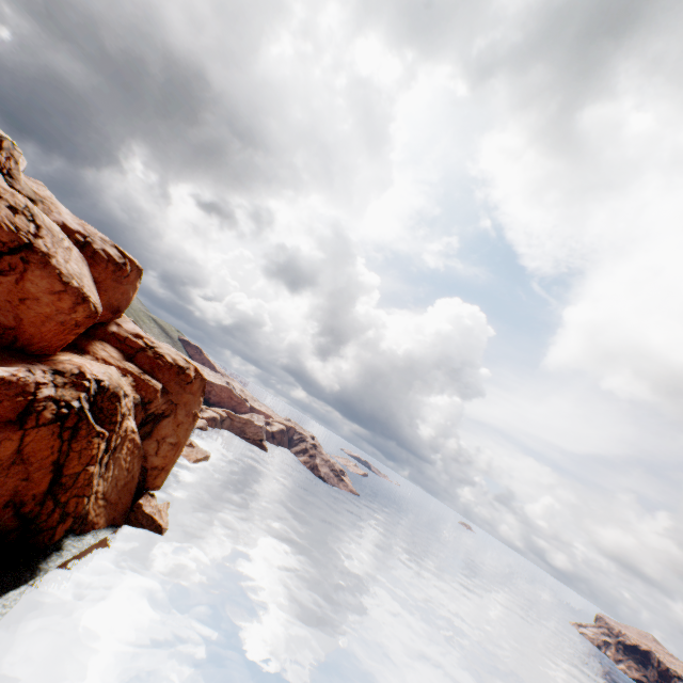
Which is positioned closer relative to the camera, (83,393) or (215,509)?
(83,393)

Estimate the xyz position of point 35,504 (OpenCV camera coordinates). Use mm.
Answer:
(-27097, 14423, 30266)

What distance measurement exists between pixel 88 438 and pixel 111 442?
3.82 meters

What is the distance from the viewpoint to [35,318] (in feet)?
107

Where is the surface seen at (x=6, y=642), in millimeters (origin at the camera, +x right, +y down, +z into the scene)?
(-23145, 20856, 23625)

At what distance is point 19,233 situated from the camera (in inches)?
1215

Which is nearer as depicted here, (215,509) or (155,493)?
(155,493)

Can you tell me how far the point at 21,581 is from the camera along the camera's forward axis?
28094 millimetres

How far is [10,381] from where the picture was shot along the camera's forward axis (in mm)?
27141

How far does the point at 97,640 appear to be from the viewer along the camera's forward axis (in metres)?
27.3

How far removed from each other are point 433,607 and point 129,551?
69641mm

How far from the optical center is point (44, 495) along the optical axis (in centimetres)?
3066

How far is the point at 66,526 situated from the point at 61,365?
1565 centimetres

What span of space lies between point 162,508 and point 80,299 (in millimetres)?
33029

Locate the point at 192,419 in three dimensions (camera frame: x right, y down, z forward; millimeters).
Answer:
(-25461, 13415, 58406)

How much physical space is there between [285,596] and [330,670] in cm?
1105

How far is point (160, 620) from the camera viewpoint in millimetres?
32469

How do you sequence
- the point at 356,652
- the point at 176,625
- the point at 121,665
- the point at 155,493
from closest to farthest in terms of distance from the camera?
the point at 121,665, the point at 176,625, the point at 356,652, the point at 155,493

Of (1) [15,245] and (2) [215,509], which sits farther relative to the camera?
(2) [215,509]

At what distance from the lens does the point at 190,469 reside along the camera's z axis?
2778 inches

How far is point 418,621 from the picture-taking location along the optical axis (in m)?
65.8

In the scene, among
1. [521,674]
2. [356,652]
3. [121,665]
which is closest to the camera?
[121,665]

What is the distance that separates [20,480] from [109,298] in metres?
23.4
